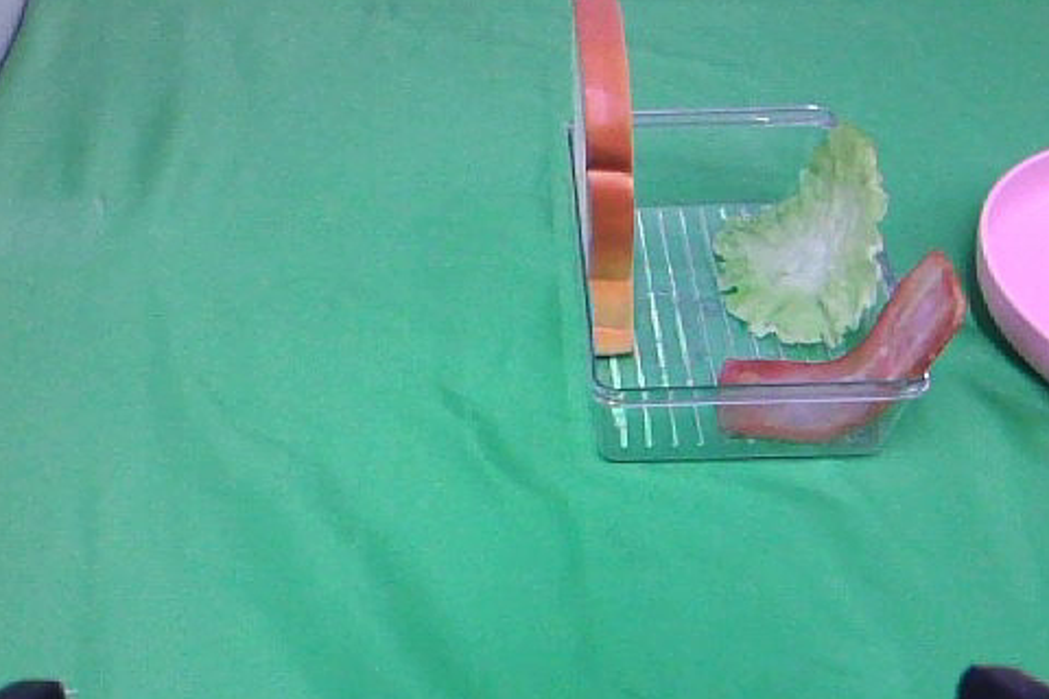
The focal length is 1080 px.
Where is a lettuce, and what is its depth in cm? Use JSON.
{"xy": [794, 263], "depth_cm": 53.4}
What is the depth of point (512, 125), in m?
0.61
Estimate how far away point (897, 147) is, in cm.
59.9
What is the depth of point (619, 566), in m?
0.42
